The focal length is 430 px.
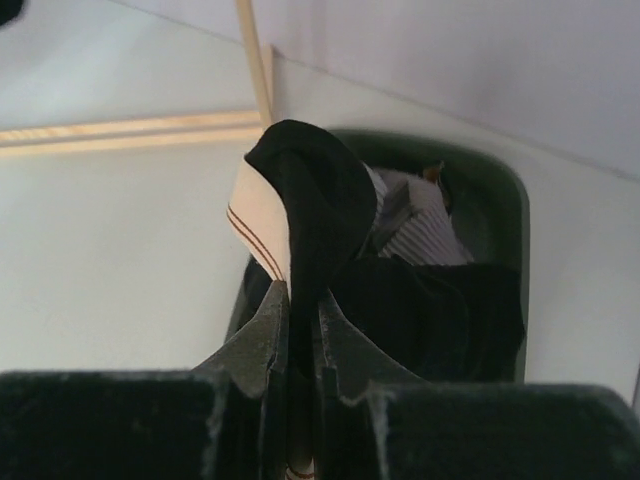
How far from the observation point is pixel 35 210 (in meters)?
0.520

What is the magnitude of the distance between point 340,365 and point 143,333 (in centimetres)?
42.8

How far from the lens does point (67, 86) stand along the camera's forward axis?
605 mm

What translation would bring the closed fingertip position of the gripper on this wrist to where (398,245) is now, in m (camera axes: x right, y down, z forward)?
(0.077, -0.012, 0.241)

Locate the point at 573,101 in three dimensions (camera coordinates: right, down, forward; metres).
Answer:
(0.276, -0.151, 0.475)

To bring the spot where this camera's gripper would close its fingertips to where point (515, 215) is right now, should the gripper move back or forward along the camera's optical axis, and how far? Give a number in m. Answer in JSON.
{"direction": "forward", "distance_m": 0.288}

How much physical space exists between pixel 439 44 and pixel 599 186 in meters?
0.252

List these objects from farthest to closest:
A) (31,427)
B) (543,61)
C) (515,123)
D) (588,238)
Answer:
(515,123) → (588,238) → (543,61) → (31,427)

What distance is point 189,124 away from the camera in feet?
1.763

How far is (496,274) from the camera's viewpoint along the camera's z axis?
0.390 metres

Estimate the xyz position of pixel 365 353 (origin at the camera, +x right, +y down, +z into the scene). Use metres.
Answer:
(0.009, 0.022, 0.086)

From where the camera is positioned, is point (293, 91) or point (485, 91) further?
point (293, 91)

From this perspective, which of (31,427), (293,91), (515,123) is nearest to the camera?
(31,427)

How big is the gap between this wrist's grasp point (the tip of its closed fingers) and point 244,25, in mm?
331

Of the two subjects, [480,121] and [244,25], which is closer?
[244,25]

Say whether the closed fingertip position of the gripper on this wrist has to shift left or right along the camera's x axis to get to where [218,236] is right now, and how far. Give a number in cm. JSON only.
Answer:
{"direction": "left", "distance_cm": 11.2}

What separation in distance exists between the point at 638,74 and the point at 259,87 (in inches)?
14.71

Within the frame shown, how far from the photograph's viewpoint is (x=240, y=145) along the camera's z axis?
55.1 cm

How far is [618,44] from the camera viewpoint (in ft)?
1.322

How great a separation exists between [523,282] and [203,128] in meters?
0.407

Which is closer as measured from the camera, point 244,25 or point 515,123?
point 244,25

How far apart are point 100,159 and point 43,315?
0.208 meters

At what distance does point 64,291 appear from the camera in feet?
1.558

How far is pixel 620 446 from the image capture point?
0.033 metres

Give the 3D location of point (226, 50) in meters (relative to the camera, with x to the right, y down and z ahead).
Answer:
(-0.137, -0.276, 0.622)

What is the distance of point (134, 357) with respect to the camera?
44.3 centimetres

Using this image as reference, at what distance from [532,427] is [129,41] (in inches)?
29.44
